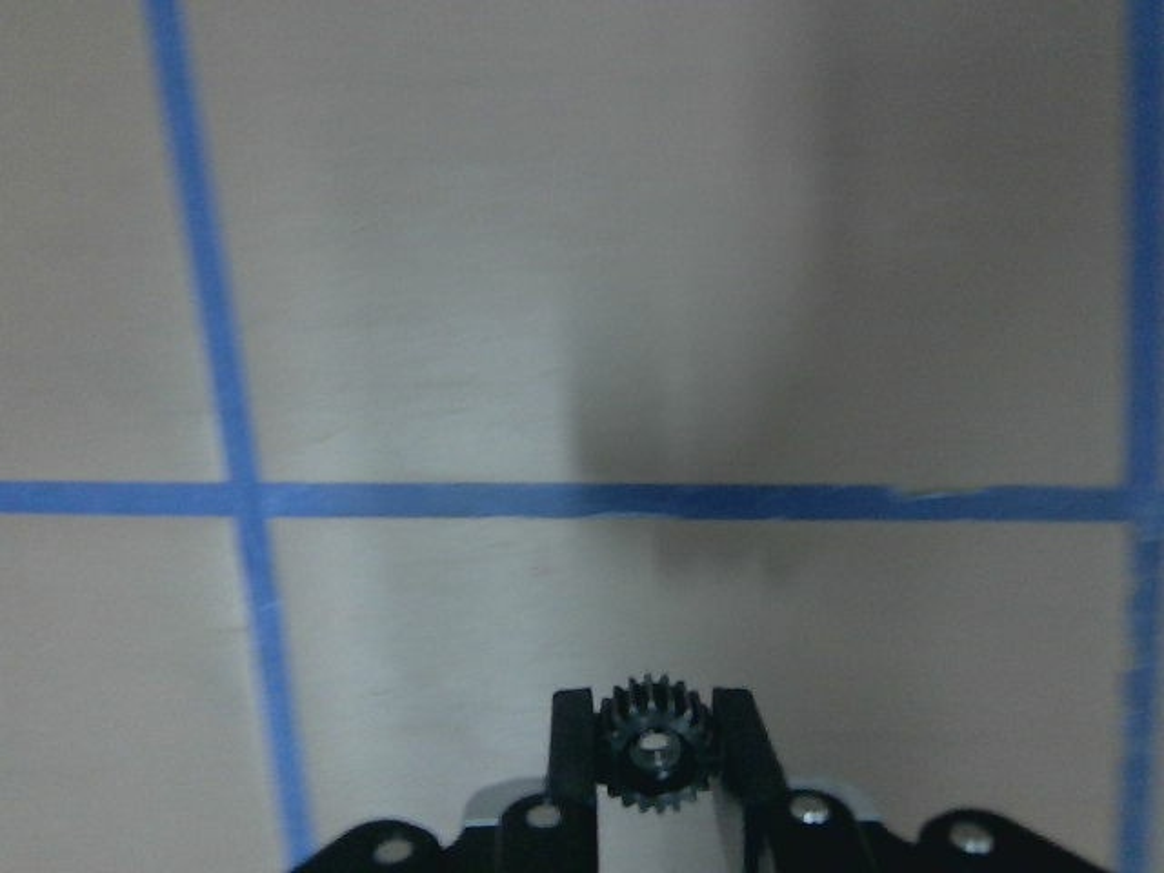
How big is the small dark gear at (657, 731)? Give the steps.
Real size ≈ 2.2 cm
Opposite edges: (656, 680), (660, 811)
Size in pixels = √((660 − 656)² + (811 − 680)²) = 131 px
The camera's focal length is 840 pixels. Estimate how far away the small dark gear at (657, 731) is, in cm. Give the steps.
Distance from the camera = focal length × real size / size in pixels = 840 × 2.2 / 131 = 14.1 cm
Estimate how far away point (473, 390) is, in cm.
23.2
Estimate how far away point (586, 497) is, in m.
0.236
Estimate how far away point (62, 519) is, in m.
0.246
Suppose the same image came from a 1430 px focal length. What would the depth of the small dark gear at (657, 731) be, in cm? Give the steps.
Distance from the camera = focal length × real size / size in pixels = 1430 × 2.2 / 131 = 24.0 cm
